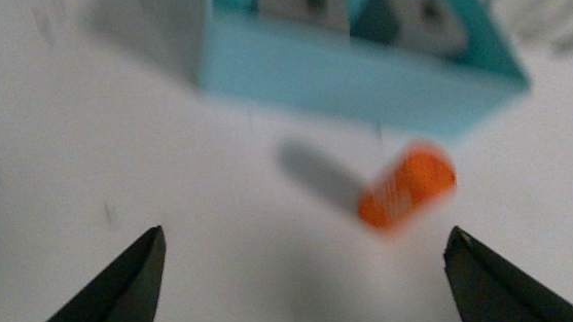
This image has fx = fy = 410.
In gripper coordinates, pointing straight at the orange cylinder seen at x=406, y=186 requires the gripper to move down.
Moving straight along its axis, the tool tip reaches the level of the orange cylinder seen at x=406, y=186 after 18.7cm.
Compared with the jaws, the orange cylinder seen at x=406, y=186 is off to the right.
